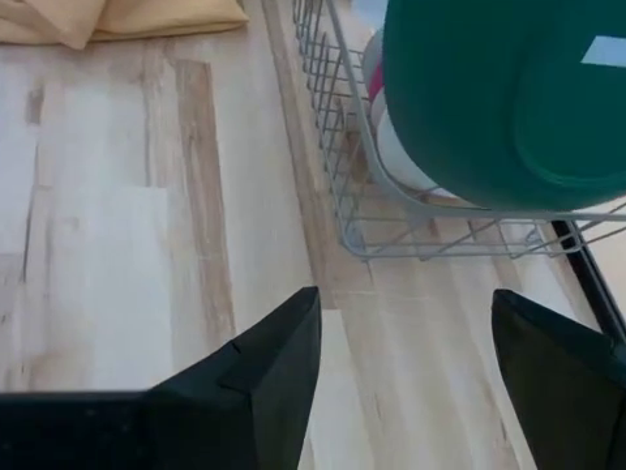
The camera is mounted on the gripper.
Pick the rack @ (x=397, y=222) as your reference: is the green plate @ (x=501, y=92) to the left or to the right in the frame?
right
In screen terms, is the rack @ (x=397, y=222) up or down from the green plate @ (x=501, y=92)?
down
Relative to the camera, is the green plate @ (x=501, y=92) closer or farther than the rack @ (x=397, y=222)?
closer
